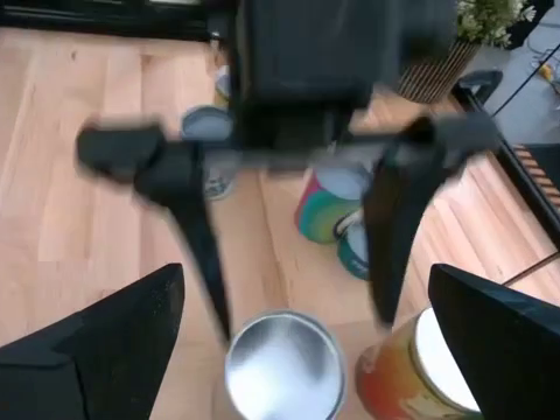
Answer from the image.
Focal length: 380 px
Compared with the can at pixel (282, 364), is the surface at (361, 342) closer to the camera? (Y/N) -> N
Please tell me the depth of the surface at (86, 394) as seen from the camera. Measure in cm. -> 6cm
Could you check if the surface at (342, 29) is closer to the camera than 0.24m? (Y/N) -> Y
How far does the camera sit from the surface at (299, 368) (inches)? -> 8in
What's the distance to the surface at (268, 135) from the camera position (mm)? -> 166mm
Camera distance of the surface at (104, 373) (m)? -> 0.06m
